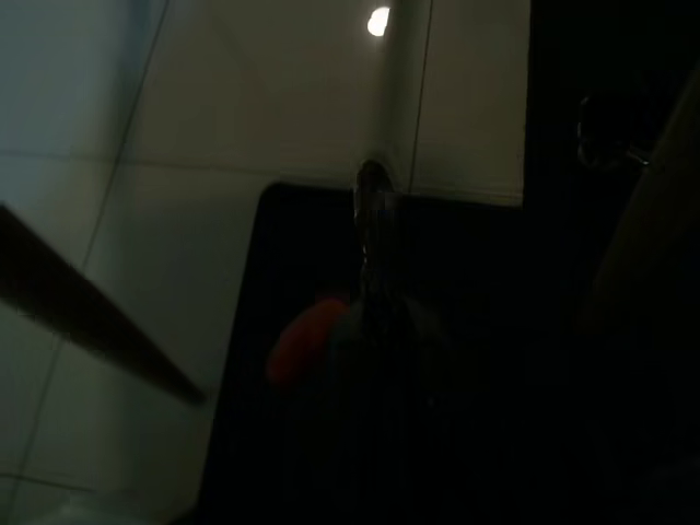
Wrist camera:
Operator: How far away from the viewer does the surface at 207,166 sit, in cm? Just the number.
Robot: 79.6
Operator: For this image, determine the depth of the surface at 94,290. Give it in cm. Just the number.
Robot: 38.7
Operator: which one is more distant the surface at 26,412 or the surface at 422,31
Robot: surface at 422,31
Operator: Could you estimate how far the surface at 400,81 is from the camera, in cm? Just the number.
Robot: 80.9
